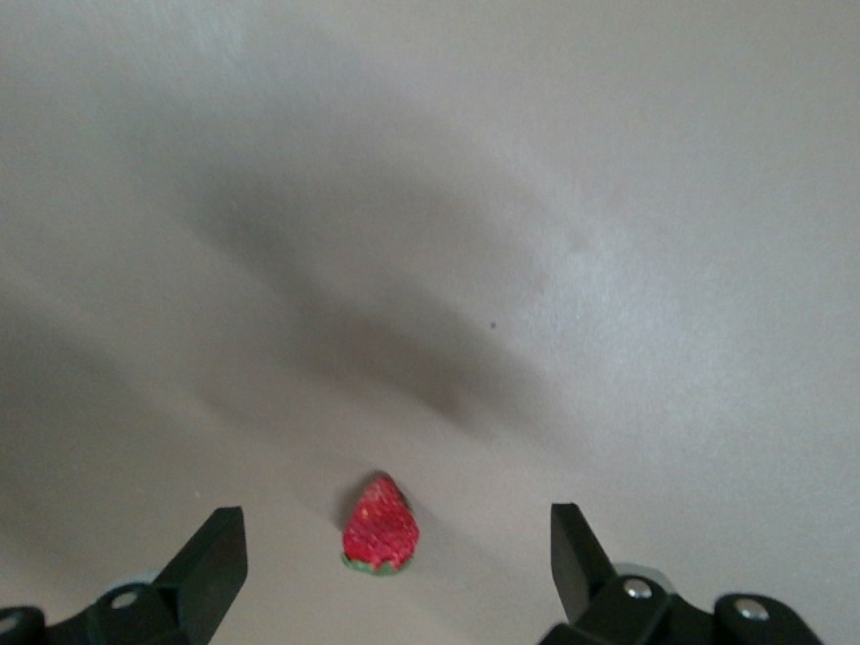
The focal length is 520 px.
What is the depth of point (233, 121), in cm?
20.1
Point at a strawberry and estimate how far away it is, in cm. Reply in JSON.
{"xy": [378, 526], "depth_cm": 20.5}
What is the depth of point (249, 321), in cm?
21.4
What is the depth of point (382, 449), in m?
0.220
